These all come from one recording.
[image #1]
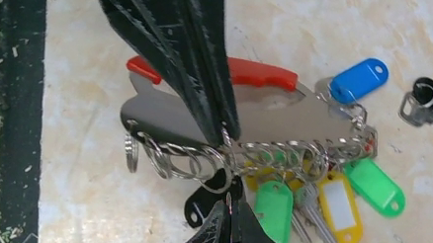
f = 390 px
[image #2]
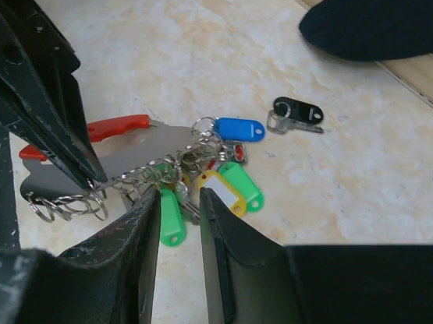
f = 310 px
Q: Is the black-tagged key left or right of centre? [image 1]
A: right
